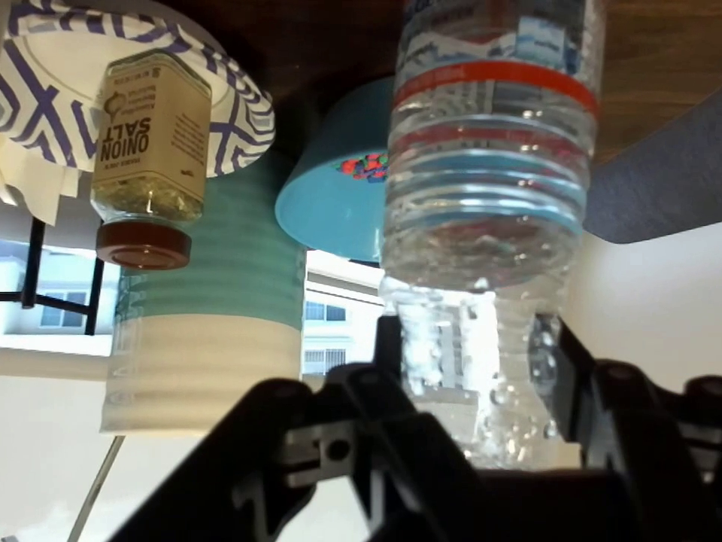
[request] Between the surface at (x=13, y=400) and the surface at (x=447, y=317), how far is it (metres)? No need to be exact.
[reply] Somewhere around 0.78 metres.
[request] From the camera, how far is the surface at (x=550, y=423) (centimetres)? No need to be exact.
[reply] Somewhere near 15 centimetres.
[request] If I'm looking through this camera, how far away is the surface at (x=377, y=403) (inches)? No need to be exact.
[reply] Depth: 4 inches.
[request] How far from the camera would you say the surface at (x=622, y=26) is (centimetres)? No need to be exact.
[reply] Its depth is about 26 centimetres.
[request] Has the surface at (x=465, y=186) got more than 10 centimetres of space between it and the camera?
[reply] Yes.
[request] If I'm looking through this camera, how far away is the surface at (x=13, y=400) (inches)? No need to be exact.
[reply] Depth: 29 inches.
